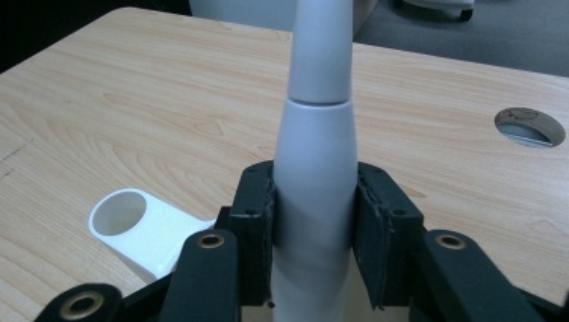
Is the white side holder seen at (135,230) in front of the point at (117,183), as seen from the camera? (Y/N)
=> Y
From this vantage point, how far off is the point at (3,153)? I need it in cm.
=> 30 cm
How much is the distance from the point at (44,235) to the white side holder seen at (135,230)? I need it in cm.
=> 17 cm
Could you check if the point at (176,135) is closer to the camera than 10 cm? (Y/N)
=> N
